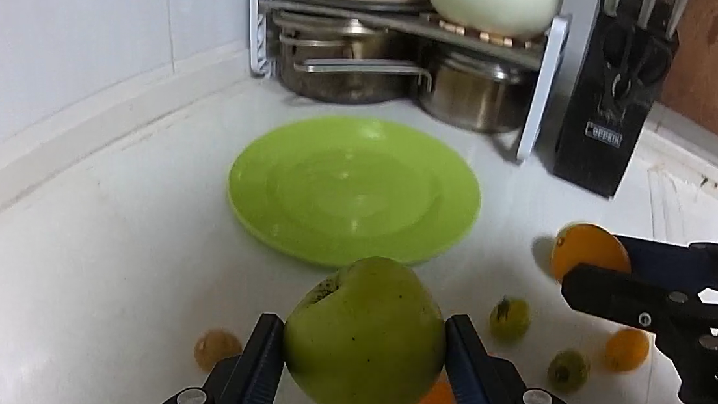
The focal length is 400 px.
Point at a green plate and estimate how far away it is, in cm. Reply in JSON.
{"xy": [333, 192], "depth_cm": 35.3}
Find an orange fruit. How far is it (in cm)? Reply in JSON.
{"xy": [583, 241], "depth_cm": 14.0}
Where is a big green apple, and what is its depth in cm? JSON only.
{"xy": [366, 336], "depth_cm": 9.8}
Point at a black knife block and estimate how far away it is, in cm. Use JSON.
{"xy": [601, 127], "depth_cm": 36.5}
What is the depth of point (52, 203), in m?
0.312
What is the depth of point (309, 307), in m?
0.110
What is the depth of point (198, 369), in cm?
21.5
